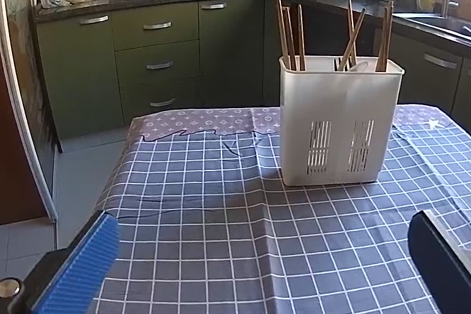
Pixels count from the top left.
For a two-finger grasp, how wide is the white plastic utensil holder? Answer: approx. 5.4 in
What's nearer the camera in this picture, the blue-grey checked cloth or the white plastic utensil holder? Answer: the blue-grey checked cloth
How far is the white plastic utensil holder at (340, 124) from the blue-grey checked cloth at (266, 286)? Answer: approx. 8.1 in
